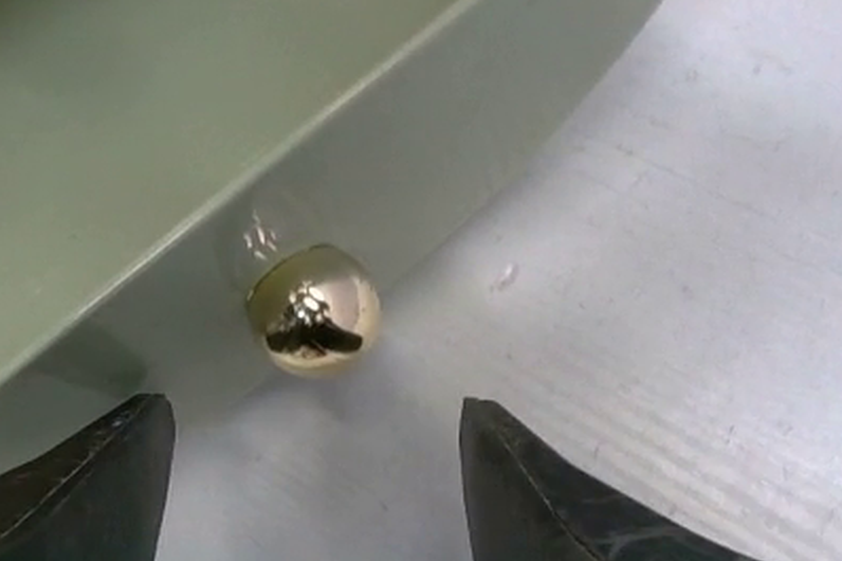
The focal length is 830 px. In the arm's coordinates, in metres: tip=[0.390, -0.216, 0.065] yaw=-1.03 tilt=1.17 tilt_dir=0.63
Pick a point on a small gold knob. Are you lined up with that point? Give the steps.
Small gold knob: at (312, 310)
Where the gripper would land if it went straight down: (362, 449)
Offset right in the image ≈ 0.004 m
Offset up in the image ≈ 0.016 m
Image right, in the arm's axes = (cos(yaw), sin(yaw)) = (cos(-1.03), sin(-1.03)) = (0.515, -0.857)
Image up, in the arm's axes = (-sin(yaw), cos(yaw)) = (0.857, 0.515)
Move = offset right · image right + offset up · image up = 0.004 · (0.515, -0.857) + 0.016 · (0.857, 0.515) = (0.016, 0.005) m
Goal = tip + move = (0.390, -0.216) + (0.016, 0.005) = (0.406, -0.211) m
Length of the move = √(0.016² + 0.005²) = 0.017 m
Lined up (within 0.02 m)? 0.017 < 0.02, so yes
